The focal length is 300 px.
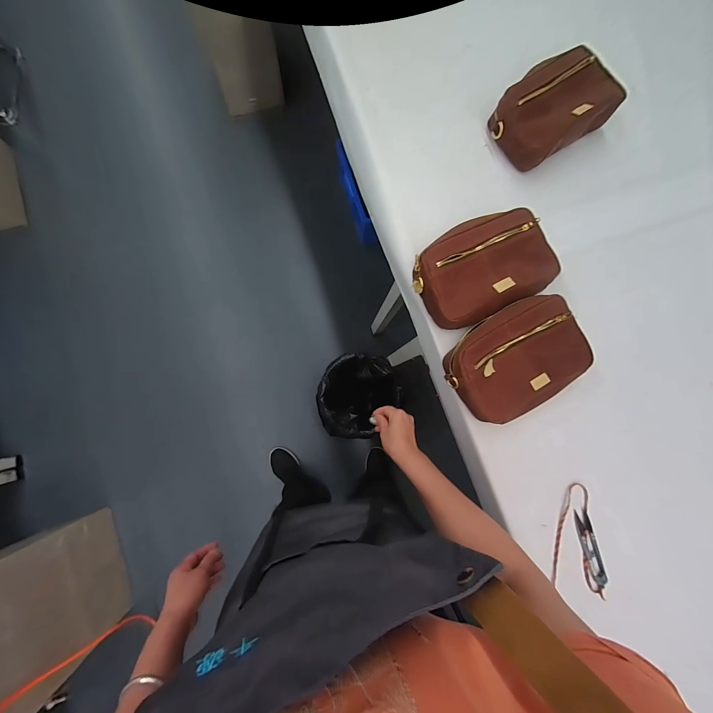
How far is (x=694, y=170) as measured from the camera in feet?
2.17

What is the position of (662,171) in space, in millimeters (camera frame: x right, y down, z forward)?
(730, -442, 727)

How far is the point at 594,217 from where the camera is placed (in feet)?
2.93

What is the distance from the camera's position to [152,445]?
149.4 cm

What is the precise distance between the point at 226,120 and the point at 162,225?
0.68 metres

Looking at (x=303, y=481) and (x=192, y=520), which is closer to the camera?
(x=303, y=481)

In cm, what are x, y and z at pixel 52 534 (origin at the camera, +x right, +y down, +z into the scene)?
(-95.2, 55.5, 95.3)

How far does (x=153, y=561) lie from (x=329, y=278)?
172.8 centimetres

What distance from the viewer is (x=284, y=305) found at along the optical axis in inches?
79.74

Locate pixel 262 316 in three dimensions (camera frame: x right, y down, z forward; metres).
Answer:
(-0.617, -0.260, 1.995)

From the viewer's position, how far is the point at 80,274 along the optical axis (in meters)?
1.49

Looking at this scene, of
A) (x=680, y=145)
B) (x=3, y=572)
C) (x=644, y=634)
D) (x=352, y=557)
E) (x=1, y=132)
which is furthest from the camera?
(x=1, y=132)

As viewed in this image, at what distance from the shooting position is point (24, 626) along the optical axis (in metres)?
0.83

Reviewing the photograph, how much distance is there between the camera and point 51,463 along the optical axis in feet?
3.99

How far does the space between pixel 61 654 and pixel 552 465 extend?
145.0 centimetres

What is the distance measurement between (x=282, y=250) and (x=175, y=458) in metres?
1.33

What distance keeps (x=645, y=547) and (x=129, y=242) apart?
2820 mm

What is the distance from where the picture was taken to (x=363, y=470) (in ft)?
4.07

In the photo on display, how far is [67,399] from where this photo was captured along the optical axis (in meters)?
1.33

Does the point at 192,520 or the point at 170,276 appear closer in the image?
the point at 192,520

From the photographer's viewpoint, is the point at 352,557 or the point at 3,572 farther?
the point at 3,572

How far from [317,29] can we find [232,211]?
1439mm

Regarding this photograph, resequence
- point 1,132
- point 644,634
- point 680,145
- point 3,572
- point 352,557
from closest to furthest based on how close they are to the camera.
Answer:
point 352,557, point 680,145, point 3,572, point 644,634, point 1,132
